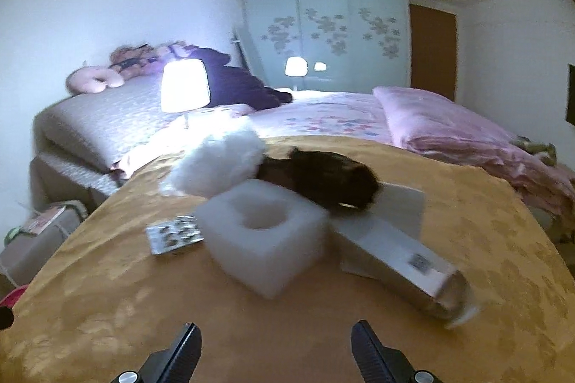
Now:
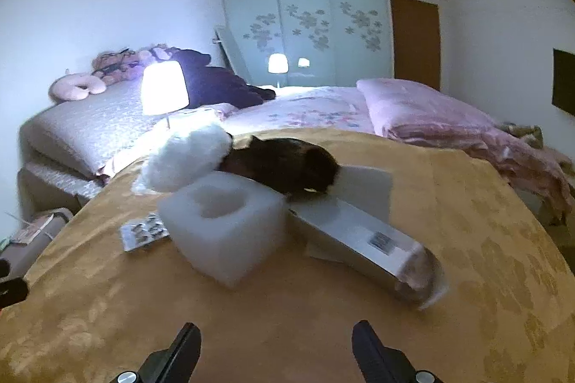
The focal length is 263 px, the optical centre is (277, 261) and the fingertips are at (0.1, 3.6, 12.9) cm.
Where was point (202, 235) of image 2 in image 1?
[246, 246]
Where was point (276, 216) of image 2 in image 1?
[319, 231]
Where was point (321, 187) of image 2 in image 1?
[361, 204]
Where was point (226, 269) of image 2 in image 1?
[268, 282]
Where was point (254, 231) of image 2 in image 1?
[299, 245]
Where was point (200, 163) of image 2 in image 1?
[235, 169]
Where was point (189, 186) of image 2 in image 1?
[226, 193]
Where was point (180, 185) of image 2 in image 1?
[214, 190]
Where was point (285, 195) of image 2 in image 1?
[328, 210]
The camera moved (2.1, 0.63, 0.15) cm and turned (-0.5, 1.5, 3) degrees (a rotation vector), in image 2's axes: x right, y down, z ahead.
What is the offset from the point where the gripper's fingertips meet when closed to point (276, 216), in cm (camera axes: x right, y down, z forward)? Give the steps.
Same point in image 1: (319, 231)
Lens distortion: small
Without the rotation = (319, 231) rotated by (0.5, -1.5, -3) degrees = (310, 227)
Disparity in x = 310 - 276 = 34 px
Pixels from centre = 310 - 277 = 33 px
Depth = (focal length * move right - pixels from centre * move ahead) / disparity = (263 * 2.1 - 33 * 0.15) / 34 = (552.3 - 4.95) / 34 = 547.35 / 34 = 16.1 cm
Right of the camera = (x - centre x) * depth / focal length = (276 - 277) * 16.1 / 263 = -0.1 cm
Down from the camera = (y - centre y) * depth / focal length = (216 - 261) * 16.1 / 263 = -2.8 cm
Offset = (right, down, depth) - fingertips = (-0.1, -2.8, 16.1) - (0.1, 3.6, 12.9) = (-0.2, -6.4, 3.2) cm
If I closed now, would that point be between the fingertips? no
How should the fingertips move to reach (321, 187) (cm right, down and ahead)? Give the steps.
Same point in image 1: (361, 204)
Lens distortion: too large to triangulate
Estimated depth ~ 16.4 cm
Right of the camera ~ 2.9 cm
Down from the camera ~ -4.8 cm
Offset = (right, down, depth) - fingertips = (2.9, -4.8, 16.4) - (0.1, 3.6, 12.9) = (2.8, -8.4, 3.5) cm
If I closed now, would that point be between the fingertips? no
